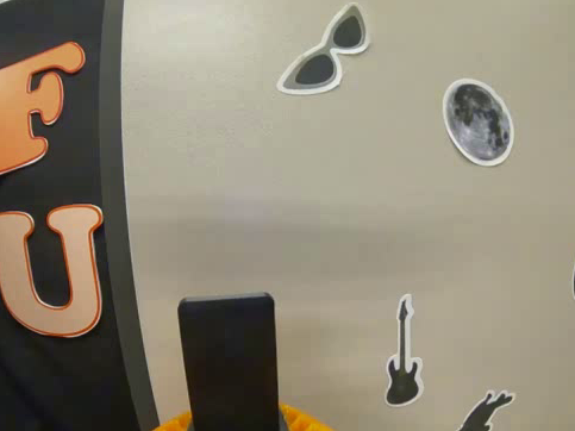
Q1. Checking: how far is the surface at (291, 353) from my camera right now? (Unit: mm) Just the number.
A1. 154

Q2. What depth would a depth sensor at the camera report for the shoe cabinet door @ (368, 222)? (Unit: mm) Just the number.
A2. 159

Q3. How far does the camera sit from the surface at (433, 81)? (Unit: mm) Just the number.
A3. 165

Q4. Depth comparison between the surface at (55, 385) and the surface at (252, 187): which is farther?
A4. surface at (55, 385)

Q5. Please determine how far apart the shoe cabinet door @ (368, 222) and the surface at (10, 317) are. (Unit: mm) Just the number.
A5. 790

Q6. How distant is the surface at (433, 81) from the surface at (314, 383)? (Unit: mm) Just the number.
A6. 166

